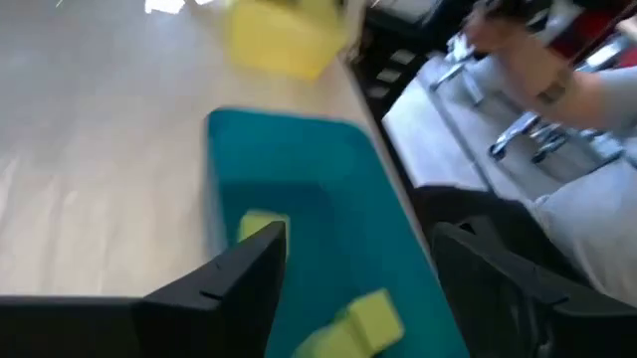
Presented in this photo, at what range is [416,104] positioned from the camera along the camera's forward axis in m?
2.212

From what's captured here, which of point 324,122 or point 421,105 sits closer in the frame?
point 324,122

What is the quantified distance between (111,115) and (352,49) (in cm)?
35.1

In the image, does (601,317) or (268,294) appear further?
(268,294)

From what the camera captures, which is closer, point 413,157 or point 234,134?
point 234,134

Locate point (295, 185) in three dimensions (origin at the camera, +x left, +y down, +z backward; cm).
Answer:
(2.3, 0.3, -28.3)

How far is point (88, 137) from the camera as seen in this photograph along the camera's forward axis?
231 millimetres

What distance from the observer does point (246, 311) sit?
0.070 m

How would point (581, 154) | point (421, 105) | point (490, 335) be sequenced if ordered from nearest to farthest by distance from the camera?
point (490, 335), point (421, 105), point (581, 154)

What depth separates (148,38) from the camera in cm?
32.0

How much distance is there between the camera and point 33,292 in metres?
0.167

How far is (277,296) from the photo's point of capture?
0.308 feet

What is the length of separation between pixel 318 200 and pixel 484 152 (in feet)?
7.319

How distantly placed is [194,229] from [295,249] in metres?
0.074

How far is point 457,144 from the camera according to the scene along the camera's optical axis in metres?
2.118

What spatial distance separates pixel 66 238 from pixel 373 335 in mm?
192

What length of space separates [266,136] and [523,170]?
254.0 cm

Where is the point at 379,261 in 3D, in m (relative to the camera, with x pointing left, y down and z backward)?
(-0.044, 0.059, -0.242)

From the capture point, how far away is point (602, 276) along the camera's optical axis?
0.449m

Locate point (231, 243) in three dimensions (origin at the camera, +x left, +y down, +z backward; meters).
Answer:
(0.063, 0.043, -0.227)

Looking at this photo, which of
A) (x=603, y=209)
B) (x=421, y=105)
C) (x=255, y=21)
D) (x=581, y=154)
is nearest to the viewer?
(x=255, y=21)

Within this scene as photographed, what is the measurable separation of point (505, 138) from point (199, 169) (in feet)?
8.111

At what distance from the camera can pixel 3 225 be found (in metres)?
0.179
